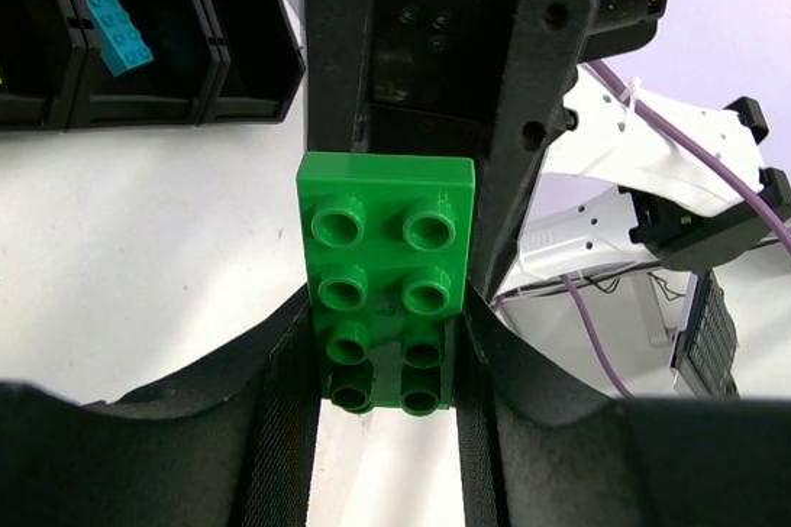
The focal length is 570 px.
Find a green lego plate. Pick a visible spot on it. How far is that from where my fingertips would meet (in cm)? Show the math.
Where the fingertips would meet: at (389, 286), depth ≈ 14.9 cm
Green lego plate: at (386, 245), depth ≈ 10.8 cm
Ahead = object depth − fingertip depth = 10.8 − 14.9 = -4.1 cm
Right of the fingertips ≈ 0.1 cm
Down from the fingertips ≈ -1.3 cm
Distance = √(ahead² + right² + down²) = √((-4.1)² + 0.1² + (-1.3)²) = 4.3 cm
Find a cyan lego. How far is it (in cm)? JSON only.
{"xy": [118, 31], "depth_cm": 45.8}
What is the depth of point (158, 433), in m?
0.05
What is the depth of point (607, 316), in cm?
97.8
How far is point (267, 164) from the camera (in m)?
0.61
